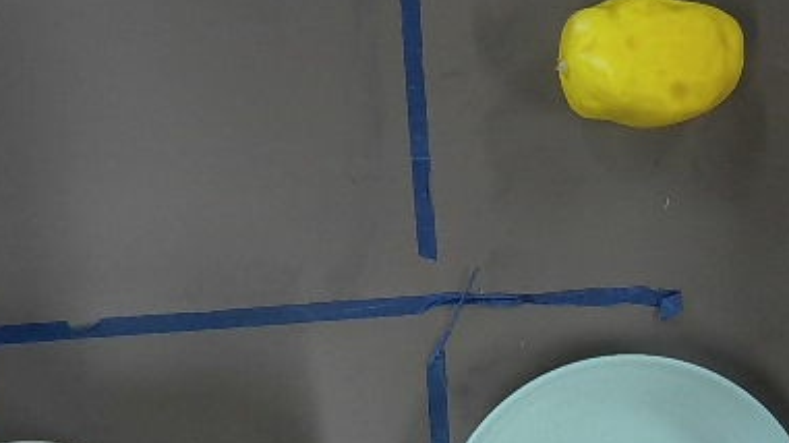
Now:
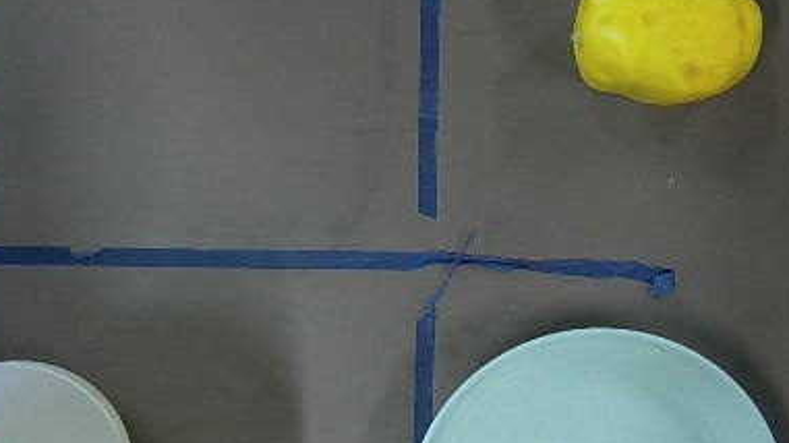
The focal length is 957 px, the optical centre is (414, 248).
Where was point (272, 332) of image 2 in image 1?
[280, 389]
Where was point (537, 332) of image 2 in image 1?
[549, 365]
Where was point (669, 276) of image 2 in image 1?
[676, 297]
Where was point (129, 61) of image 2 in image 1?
[116, 128]
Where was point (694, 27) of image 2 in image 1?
[678, 47]
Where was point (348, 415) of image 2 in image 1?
out of view
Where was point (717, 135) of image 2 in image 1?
[709, 153]
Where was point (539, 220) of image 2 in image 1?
[540, 253]
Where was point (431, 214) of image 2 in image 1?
[432, 255]
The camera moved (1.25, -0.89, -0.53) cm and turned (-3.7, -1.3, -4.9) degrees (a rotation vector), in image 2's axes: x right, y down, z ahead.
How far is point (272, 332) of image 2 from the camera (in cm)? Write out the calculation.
Same point in image 1: (280, 389)
Lens distortion: small
Without the rotation = (280, 389) rotated by (3.7, 1.3, 4.9) degrees = (294, 315)
Disparity in x = 294 - 272 = 22 px
Pixels from centre = 294 - 414 = -120 px
Depth = (focal length * move right - pixels from centre * move ahead) / disparity = (957 * 1.25 - (-120) * (-0.53)) / 22 = (1196.25 - 63.6) / 22 = 1132.65 / 22 = 51.5 cm
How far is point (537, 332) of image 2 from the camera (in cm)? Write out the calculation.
Same point in image 1: (549, 365)
Lens distortion: small
Without the rotation = (549, 365) rotated by (3.7, 1.3, 4.9) degrees = (562, 315)
Disparity in x = 562 - 537 = 25 px
Pixels from centre = 562 - 414 = 148 px
Depth = (focal length * move right - pixels from centre * move ahead) / disparity = (957 * 1.25 - 148 * (-0.53)) / 25 = (1196.25 - (-78.44)) / 25 = 1274.69 / 25 = 51.0 cm
